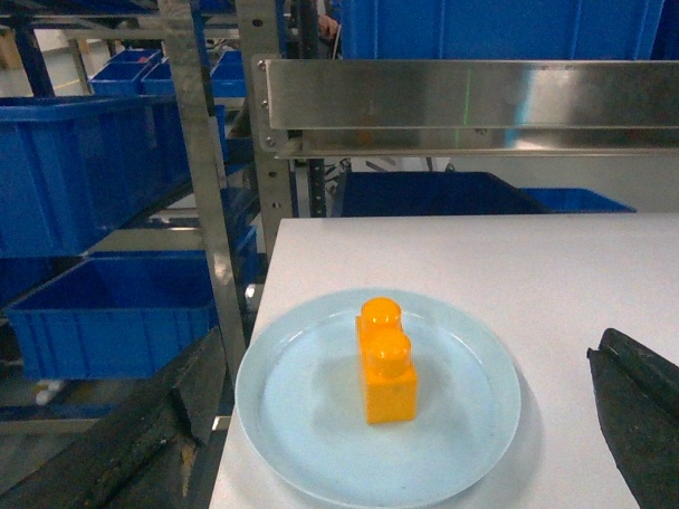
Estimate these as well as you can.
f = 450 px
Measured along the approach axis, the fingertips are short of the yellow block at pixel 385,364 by 11.2 cm.
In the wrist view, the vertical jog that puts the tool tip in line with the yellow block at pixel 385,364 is 11.3 cm down.
